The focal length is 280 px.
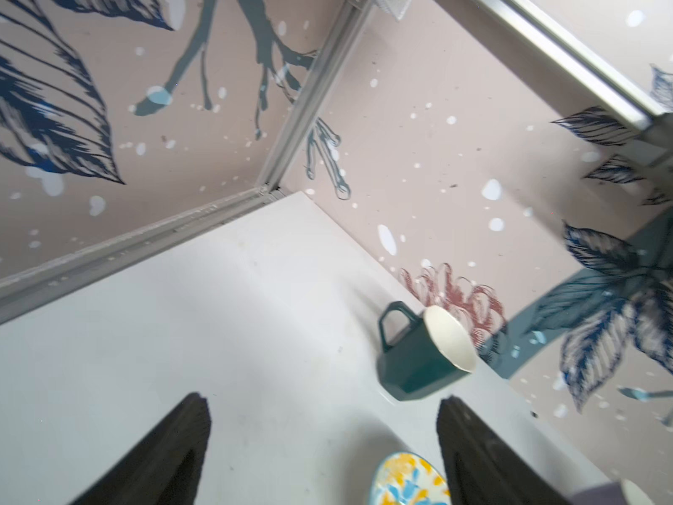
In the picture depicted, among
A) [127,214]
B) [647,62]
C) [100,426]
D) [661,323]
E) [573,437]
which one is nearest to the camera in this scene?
[100,426]

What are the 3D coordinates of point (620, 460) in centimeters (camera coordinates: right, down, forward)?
(54.7, 37.5, 57.0)

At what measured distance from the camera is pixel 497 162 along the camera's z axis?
0.47 metres

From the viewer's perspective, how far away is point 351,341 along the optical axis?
402mm

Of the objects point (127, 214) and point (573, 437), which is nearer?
point (127, 214)

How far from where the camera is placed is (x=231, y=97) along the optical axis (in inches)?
15.18

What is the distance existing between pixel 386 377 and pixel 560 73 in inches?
17.35

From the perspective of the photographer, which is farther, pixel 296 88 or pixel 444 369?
pixel 296 88

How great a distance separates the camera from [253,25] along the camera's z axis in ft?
1.11

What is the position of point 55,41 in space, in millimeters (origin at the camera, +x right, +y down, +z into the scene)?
(-207, -146, 198)

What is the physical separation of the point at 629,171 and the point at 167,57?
617mm

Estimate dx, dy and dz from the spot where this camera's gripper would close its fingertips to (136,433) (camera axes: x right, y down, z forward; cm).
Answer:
(-15.1, 8.1, 11.8)

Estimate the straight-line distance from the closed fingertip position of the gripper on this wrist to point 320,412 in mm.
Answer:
242

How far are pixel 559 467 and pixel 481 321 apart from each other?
24.7 cm

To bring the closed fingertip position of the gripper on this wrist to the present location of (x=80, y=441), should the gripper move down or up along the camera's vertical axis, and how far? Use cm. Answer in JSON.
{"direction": "down", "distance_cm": 7.6}

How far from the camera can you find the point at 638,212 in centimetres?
43.5

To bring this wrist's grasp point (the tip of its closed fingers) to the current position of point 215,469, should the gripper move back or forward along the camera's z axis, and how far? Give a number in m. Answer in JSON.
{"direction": "forward", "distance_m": 0.131}

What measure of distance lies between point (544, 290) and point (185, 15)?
2.093 feet

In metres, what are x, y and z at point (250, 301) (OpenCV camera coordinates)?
(-0.107, 0.057, 0.348)

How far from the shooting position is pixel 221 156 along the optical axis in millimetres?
443

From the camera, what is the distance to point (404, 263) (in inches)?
23.52

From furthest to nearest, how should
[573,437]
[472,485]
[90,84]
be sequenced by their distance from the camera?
[573,437], [90,84], [472,485]

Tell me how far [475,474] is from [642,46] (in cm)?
55.6

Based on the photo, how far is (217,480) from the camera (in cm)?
22.5

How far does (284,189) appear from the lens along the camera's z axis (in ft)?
2.10

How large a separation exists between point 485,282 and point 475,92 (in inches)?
12.27

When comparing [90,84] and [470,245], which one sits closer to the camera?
[90,84]
